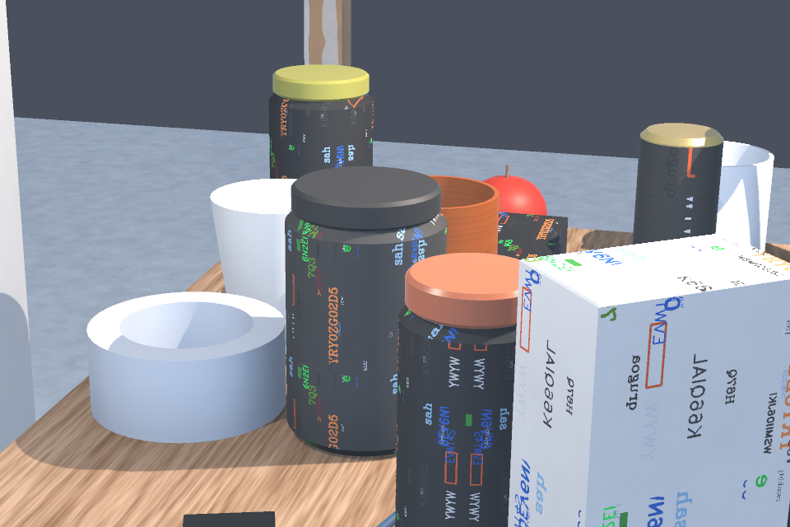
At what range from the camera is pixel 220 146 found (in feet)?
17.766

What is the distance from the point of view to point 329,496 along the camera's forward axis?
71.0 cm

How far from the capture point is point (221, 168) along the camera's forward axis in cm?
510.1

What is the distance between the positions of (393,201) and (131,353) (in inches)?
6.66

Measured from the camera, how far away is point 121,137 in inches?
217.98

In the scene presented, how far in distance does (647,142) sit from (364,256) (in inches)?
10.50

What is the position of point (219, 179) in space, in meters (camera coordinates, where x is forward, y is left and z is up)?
(4.957, 0.618, 0.296)

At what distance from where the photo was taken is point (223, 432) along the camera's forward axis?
771 mm

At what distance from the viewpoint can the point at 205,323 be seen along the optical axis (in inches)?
33.23

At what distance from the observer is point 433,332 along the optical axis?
22.57 inches

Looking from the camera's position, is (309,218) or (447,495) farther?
(309,218)

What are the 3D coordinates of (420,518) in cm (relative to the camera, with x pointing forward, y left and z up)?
(60.0, -1.1, -10.8)

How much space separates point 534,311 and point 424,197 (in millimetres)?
214

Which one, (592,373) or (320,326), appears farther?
(320,326)

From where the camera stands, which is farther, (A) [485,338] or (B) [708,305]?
(A) [485,338]

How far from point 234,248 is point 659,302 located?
0.426 meters

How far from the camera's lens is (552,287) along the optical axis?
50.5cm

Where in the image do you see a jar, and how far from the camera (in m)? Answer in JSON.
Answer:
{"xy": [352, 299], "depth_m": 0.720}
